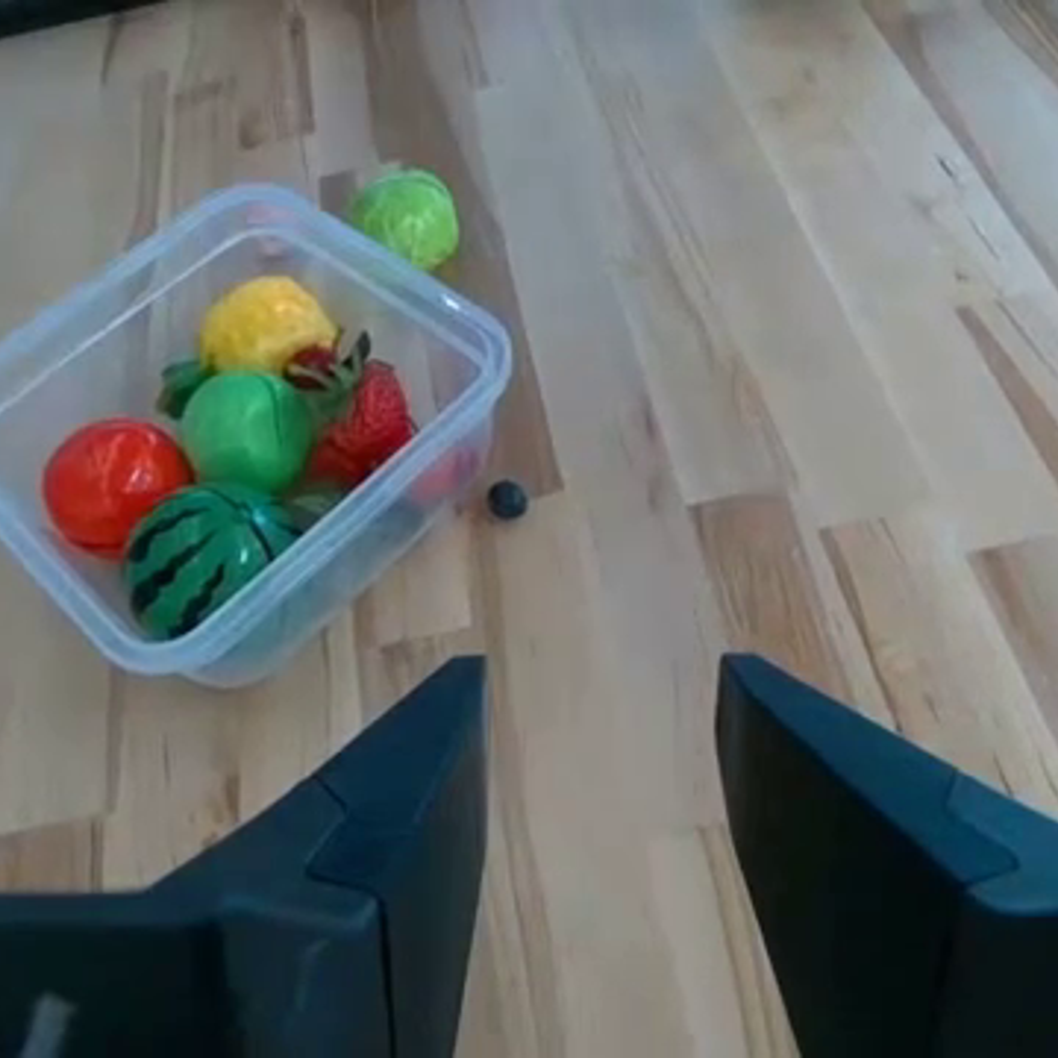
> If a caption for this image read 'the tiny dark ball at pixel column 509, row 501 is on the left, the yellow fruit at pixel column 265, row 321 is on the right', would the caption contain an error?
yes
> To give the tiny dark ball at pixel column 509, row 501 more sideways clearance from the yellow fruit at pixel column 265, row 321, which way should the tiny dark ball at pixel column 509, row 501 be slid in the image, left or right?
right
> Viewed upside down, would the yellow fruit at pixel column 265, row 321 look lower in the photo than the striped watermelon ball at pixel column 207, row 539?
yes
